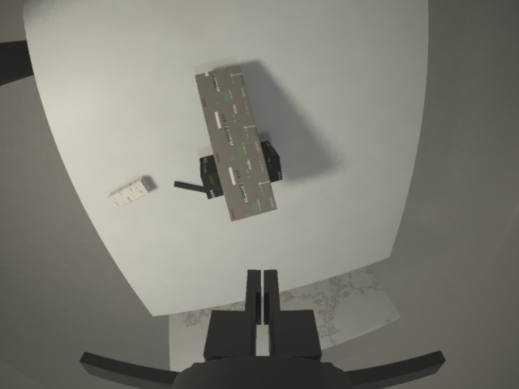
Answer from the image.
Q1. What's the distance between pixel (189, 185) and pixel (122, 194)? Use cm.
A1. 11 centimetres

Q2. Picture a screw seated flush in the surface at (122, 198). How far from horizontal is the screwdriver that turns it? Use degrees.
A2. 90°

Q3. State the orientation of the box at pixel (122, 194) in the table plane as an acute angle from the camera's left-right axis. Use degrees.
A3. 20°

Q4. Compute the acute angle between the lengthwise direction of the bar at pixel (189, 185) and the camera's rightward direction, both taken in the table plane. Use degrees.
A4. 21°

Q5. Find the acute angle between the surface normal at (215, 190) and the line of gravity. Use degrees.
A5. 0°

